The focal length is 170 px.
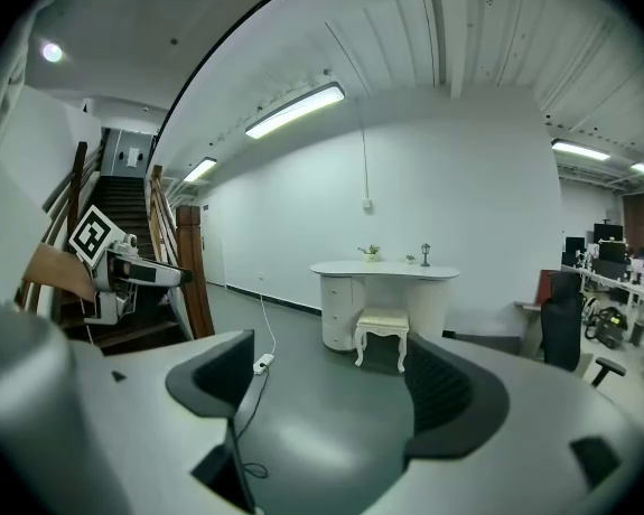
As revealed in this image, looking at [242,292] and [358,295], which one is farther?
[242,292]

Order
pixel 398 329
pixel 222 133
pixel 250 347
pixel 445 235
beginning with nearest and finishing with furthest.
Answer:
pixel 250 347, pixel 398 329, pixel 445 235, pixel 222 133

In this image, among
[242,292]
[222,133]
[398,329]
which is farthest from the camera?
[242,292]

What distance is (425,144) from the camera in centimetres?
128.6

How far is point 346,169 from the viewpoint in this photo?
1.741 m

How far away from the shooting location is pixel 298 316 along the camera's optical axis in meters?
2.190

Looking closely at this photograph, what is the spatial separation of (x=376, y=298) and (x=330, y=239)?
844 mm

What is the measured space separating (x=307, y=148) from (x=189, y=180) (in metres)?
2.691

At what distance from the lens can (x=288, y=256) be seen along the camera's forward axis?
7.627ft

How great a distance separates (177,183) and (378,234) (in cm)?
434.1

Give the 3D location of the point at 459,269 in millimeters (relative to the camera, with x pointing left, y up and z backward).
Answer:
(-1270, -121, -1296)

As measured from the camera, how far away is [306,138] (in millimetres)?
1952

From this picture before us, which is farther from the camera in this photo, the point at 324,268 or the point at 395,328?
the point at 324,268

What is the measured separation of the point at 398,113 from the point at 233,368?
219.5 cm

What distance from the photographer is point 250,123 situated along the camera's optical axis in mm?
1888

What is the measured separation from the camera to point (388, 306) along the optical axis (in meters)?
1.695

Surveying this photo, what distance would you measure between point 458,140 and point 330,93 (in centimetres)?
126.1

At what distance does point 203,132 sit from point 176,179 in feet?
5.832

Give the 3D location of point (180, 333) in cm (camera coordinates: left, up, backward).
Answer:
(134.7, -73.3, -128.4)

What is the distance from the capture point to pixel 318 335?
1.738m

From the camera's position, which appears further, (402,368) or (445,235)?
(445,235)

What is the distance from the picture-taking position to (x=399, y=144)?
4.638 ft

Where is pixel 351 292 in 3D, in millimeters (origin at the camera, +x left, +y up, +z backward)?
(-236, -289, -1350)
